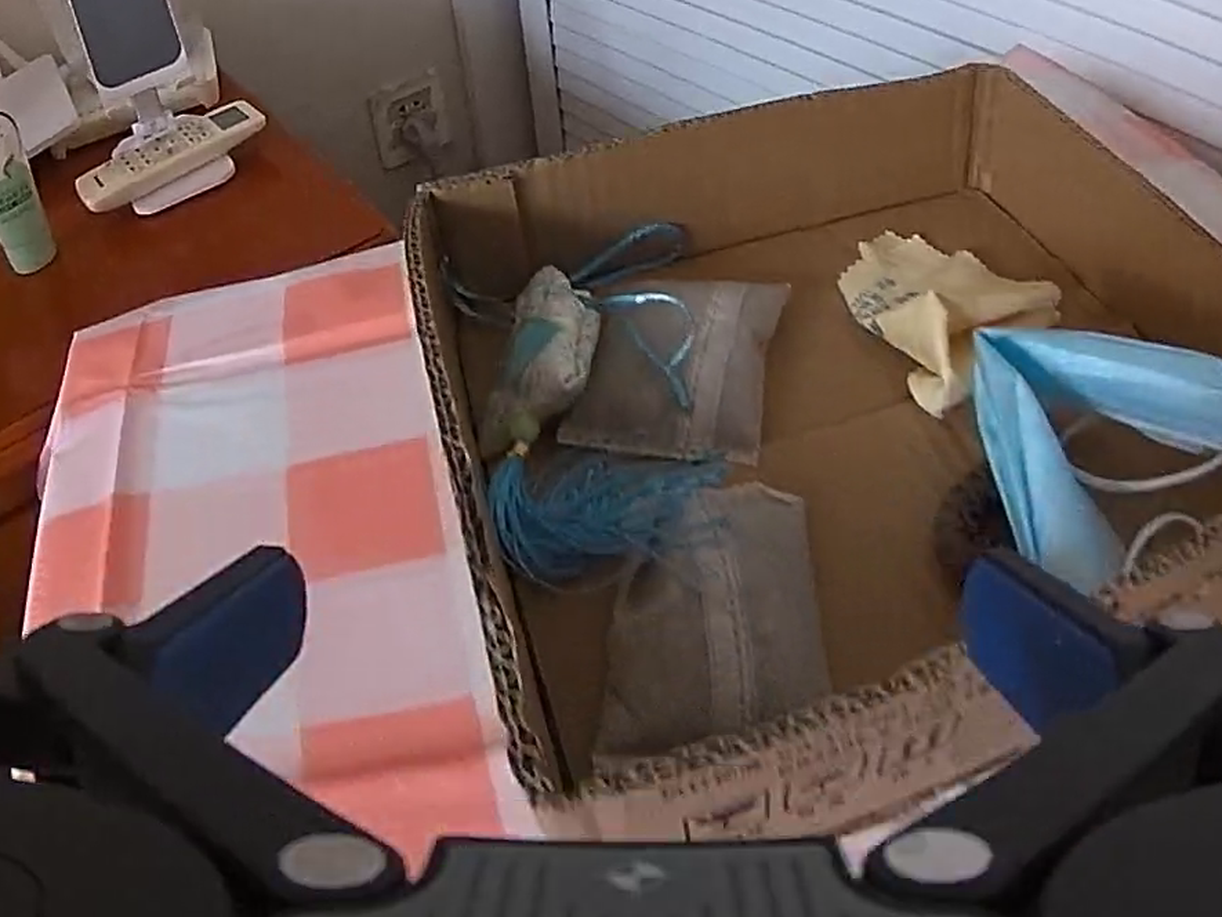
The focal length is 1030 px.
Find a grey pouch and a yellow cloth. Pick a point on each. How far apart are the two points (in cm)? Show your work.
Grey pouch: pixel (718, 630), depth ≈ 26.3 cm
Yellow cloth: pixel (925, 300), depth ≈ 33.5 cm
Difference in the image plane ≈ 11.6 cm
Depth difference = 33.5 − 26.3 = 7.2 cm
Distance = √(difference in the image plane² + depth difference²) = √(11.6² + 7.2²) = 13.7 cm
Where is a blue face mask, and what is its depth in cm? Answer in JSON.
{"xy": [1186, 399], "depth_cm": 26.6}
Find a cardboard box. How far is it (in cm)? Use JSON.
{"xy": [964, 156], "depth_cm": 44.5}
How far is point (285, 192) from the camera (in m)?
0.631
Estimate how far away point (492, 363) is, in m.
0.386
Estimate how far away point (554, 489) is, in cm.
32.4
